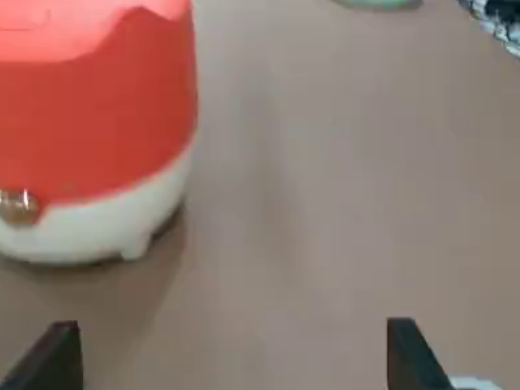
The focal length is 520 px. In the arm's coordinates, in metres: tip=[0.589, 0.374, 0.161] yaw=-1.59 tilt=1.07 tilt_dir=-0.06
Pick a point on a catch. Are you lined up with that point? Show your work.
Catch: at (16, 208)
Going straight down, the gripper lands: below the image
Error right in the image ≈ -0.130 m
Error up in the image ≈ 0.124 m
Image right, in the arm's axes = (cos(yaw), sin(yaw)) = (cos(-1.59), sin(-1.59)) = (-0.019, -1.000)
Image up, in the arm's axes = (-sin(yaw), cos(yaw)) = (1.000, -0.019)
Move = error right × image right + error up × image up = -0.130 × (-0.019, -1.000) + 0.124 × (1.000, -0.019) = (0.126, 0.128) m
Goal = tip + move = (0.589, 0.374) + (0.126, 0.128) = (0.715, 0.502) m
Distance to move = √(0.126² + 0.128²) = 0.180 m
Lined up (within 0.02 m)? 0.180 ≥ 0.02, so no
